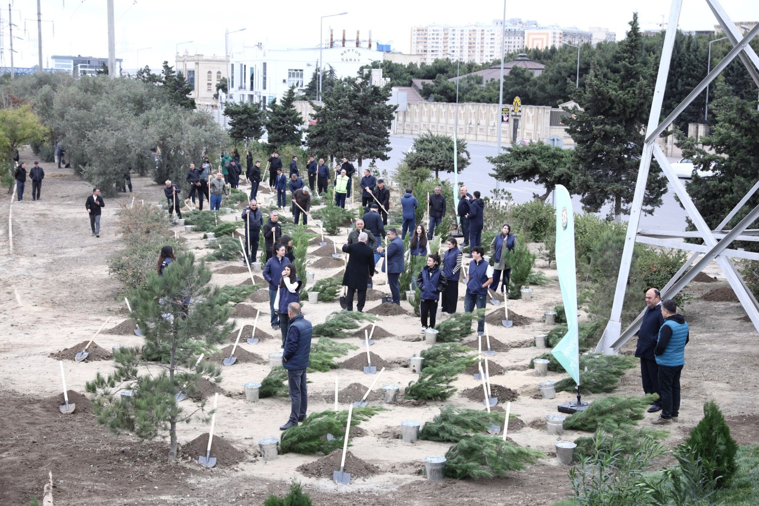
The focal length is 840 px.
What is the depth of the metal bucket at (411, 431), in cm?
902.3
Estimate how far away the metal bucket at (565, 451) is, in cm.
834.4
